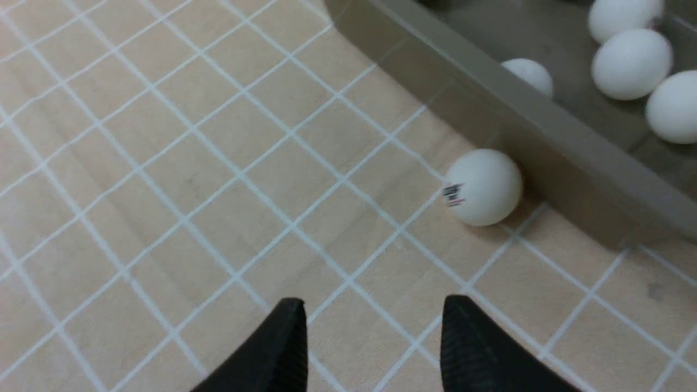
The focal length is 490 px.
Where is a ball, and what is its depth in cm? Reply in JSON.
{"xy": [482, 192], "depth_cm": 24.7}
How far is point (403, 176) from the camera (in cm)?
29.2
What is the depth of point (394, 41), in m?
0.28
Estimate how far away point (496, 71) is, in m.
0.21
